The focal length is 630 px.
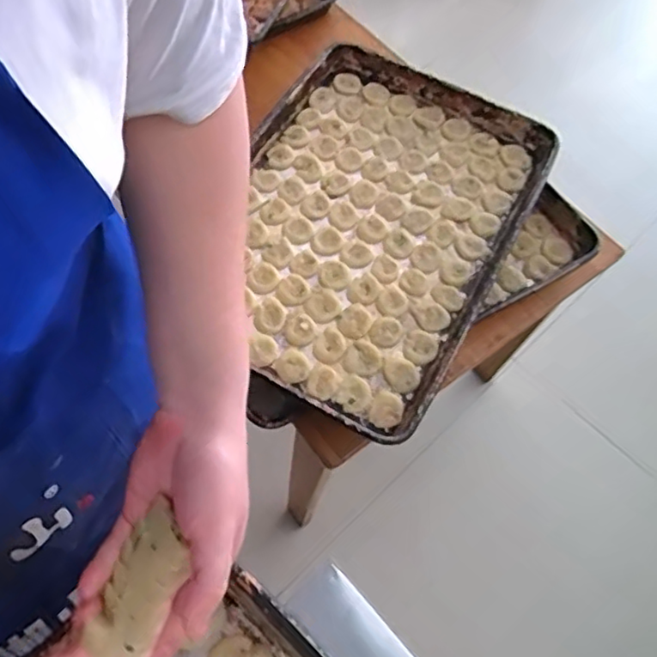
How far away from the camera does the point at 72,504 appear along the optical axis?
40.5 centimetres

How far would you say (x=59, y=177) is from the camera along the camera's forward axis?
206 mm

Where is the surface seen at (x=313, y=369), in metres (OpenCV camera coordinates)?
(-0.020, 0.053, 0.819)

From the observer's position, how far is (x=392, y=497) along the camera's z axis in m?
1.63

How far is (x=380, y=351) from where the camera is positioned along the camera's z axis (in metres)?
0.84

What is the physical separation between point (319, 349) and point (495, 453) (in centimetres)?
91.8

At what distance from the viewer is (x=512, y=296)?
0.95m

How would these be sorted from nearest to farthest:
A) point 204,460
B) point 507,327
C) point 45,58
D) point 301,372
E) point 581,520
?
point 45,58 → point 204,460 → point 301,372 → point 507,327 → point 581,520

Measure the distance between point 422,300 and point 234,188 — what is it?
0.55 m

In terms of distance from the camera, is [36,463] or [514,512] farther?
[514,512]

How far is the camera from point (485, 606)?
5.120 feet

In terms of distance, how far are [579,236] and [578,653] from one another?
977 millimetres

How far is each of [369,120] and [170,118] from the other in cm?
73.3

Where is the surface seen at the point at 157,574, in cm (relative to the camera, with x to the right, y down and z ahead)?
(-9.6, 13.7, 34.6)

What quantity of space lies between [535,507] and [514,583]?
18.4 cm

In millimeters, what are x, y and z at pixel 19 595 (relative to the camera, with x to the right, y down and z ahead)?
(-224, 194, 439)

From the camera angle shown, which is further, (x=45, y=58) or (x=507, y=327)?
(x=507, y=327)

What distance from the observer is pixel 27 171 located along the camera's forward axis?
0.633ft

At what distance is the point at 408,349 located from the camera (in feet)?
2.78

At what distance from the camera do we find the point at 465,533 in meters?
1.59

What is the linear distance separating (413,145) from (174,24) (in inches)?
30.86

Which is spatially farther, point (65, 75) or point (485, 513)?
point (485, 513)

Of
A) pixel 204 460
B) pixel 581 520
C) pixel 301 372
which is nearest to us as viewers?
pixel 204 460
